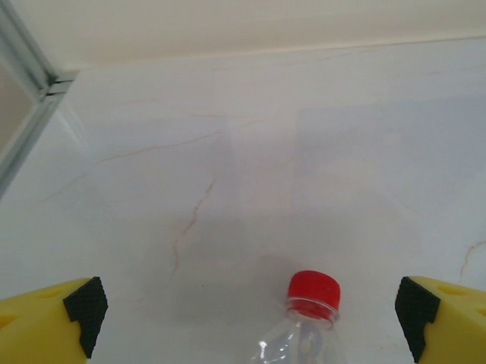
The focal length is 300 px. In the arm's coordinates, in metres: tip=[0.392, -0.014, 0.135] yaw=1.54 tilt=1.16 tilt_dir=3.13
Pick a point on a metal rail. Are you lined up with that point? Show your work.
Metal rail: at (26, 125)
Where the gripper would land if lowered vertically: (260, 361)
Gap right in the picture ~ -0.284 m
Gap up in the picture ~ 0.264 m
Picture right, in the arm's axes = (cos(yaw), sin(yaw)) = (cos(1.54), sin(1.54)) = (0.031, 1.000)
Picture up, in the arm's axes = (-sin(yaw), cos(yaw)) = (-1.000, 0.031)
Move = gap right * picture right + gap up * picture up = -0.284 * (0.031, 1.000) + 0.264 * (-1.000, 0.031) = (-0.273, -0.276) m
Goal = tip + move = (0.392, -0.014) + (-0.273, -0.276) = (0.119, -0.290) m
Distance to move = sqrt((-0.273)**2 + (-0.276)**2) = 0.388 m
Lined up (within 0.02 m)? 0.388 >= 0.02, so no
